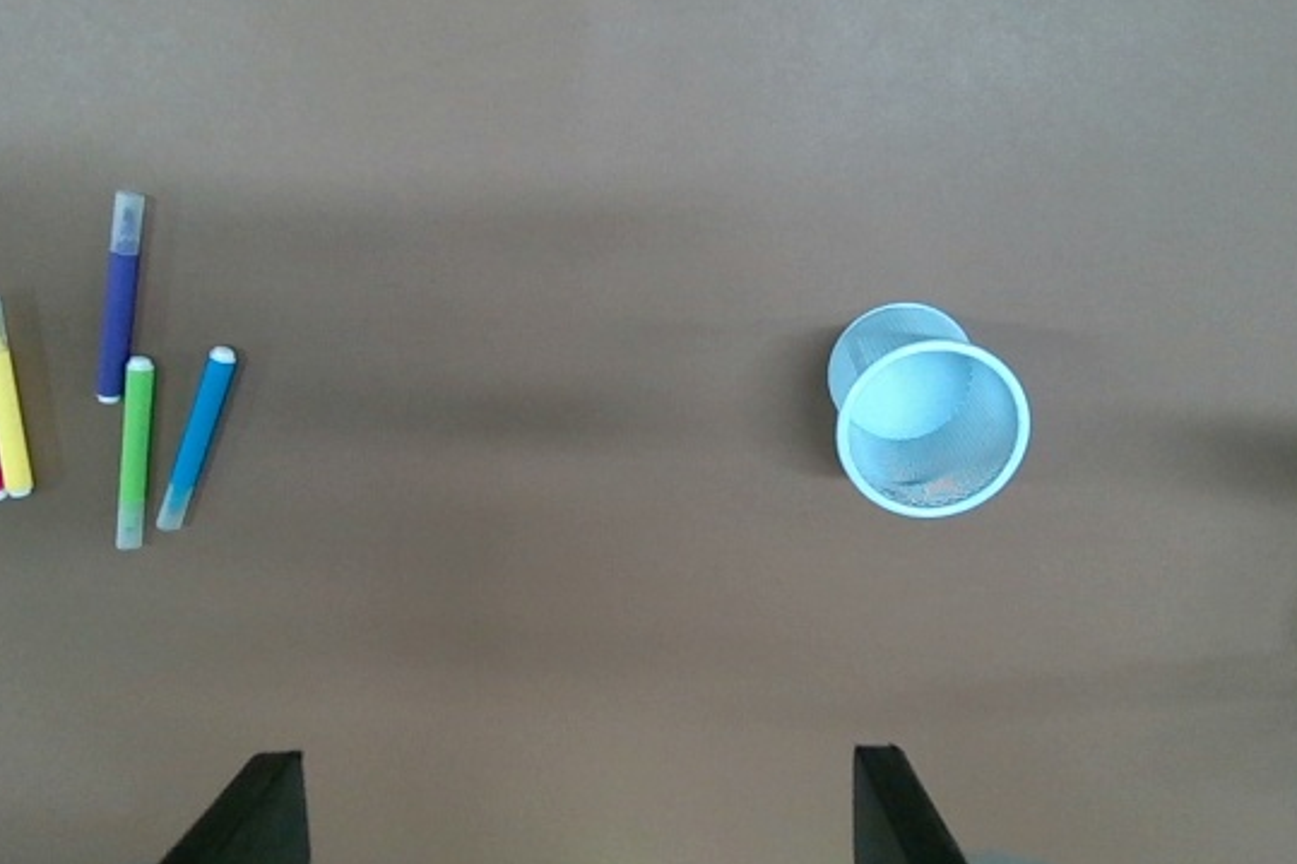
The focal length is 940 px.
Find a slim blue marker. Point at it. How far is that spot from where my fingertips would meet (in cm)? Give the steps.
Where the fingertips would meet: pixel (581, 766), depth ≈ 16.4 cm
Slim blue marker: pixel (126, 205), depth ≈ 53.5 cm
Ahead = object depth - fingertip depth = 53.5 - 16.4 = 37.1 cm
Right of the fingertips ≈ -28.8 cm
Down from the fingertips ≈ -18.8 cm
Distance = √(ahead² + right² + down²) = √(37.1² + (-28.8)² + (-18.8)²) = 50.6 cm
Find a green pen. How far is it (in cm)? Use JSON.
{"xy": [138, 374], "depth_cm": 56.5}
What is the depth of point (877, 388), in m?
0.53
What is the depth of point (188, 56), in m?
0.51
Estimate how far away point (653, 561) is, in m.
0.58
